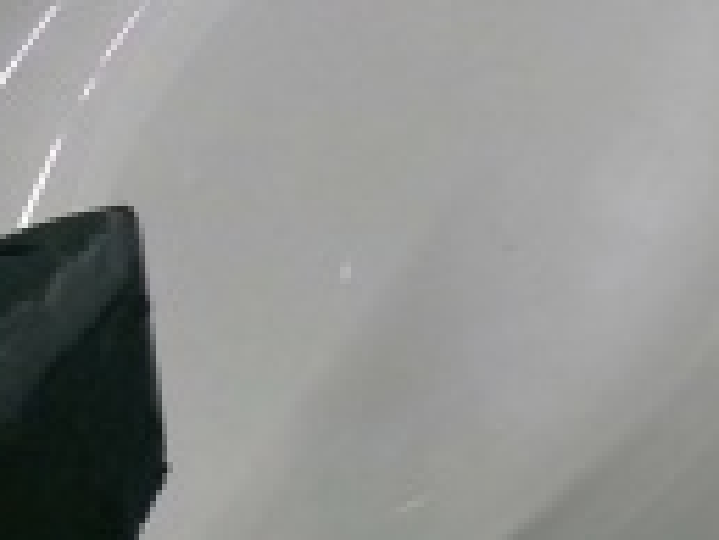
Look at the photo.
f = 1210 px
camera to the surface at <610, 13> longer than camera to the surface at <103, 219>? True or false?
true
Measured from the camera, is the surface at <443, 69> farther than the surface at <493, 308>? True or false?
true
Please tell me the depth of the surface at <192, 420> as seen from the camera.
The camera is 15.4 centimeters from the surface at <192, 420>.
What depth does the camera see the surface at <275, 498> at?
The surface at <275, 498> sits about 14.0 centimeters away.
